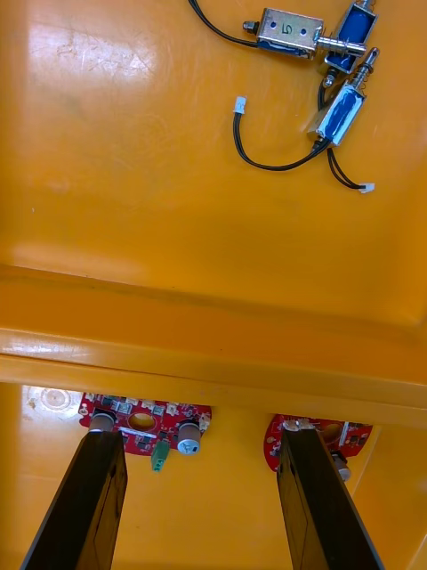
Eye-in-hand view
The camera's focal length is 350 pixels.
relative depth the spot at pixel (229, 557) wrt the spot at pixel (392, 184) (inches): 4
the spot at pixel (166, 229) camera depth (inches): 9
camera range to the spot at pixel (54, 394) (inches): 10
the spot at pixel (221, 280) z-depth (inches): 9
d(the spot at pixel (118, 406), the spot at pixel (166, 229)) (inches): 5
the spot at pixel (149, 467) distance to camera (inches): 11
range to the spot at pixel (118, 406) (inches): 10
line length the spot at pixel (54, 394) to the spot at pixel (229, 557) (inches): 9
